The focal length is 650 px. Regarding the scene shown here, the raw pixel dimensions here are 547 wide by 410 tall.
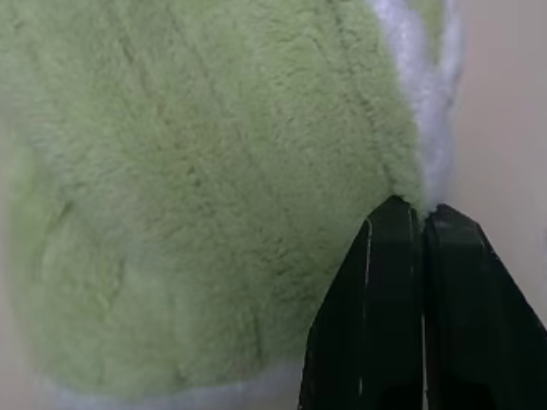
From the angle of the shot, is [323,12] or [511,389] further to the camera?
[323,12]

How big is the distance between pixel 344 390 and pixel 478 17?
13.9 centimetres

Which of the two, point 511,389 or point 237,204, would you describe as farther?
point 237,204

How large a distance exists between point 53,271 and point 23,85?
0.042m

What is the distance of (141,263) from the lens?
0.501 feet

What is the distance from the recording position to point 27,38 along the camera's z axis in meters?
0.150

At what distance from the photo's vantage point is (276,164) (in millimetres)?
151

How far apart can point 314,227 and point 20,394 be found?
0.074 m

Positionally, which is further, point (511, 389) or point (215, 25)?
point (215, 25)

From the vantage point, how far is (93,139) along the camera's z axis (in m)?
0.149

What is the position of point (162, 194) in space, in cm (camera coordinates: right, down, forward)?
(-2.5, -0.2, 15.1)

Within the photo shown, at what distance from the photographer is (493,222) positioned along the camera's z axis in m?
0.182

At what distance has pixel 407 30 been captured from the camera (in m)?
0.149

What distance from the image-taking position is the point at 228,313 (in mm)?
154

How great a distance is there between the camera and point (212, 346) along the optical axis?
6.07 inches

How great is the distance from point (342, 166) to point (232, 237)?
30mm

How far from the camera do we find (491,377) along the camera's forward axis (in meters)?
0.081

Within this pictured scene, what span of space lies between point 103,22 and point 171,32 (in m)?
0.015

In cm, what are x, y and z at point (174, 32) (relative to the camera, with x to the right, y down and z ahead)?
(-2.2, -3.9, 15.0)

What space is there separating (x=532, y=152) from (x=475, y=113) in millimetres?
22

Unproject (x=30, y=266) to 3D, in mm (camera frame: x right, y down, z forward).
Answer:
(-52, 13, 147)
